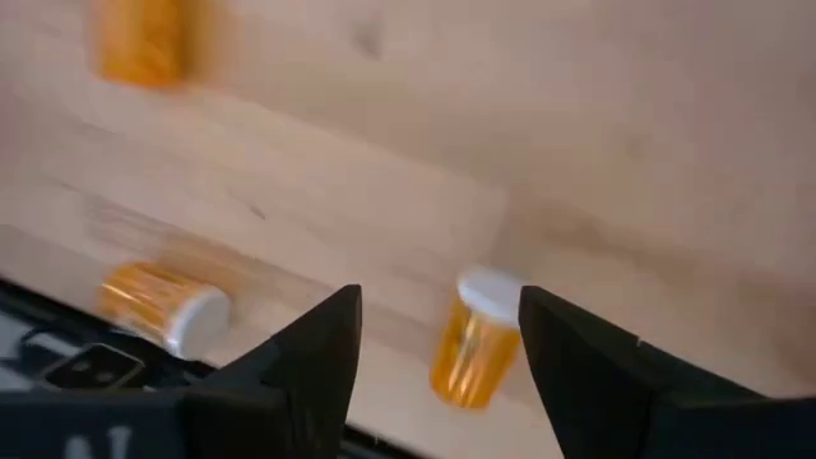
Along its longest axis, the orange bottle at (474, 341) measures 3.1 inches.
